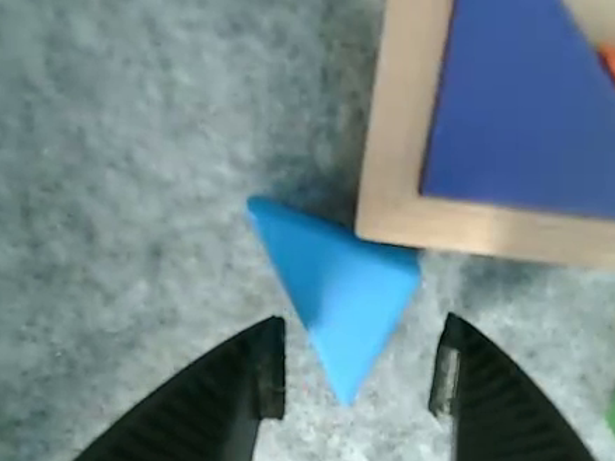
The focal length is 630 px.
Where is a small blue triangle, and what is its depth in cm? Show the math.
Location: (349, 287)
Opposite edges: (293, 304), (407, 249)
Apparent size = √((407 - 293)² + (304 - 249)²) = 127 px
True size ≈ 2.4 cm
Depth = focal length × true size / apparent size = 630 × 2.4 / 127 = 11.9 cm
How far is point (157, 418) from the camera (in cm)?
9.3
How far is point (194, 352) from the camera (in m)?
0.14
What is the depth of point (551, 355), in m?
0.13
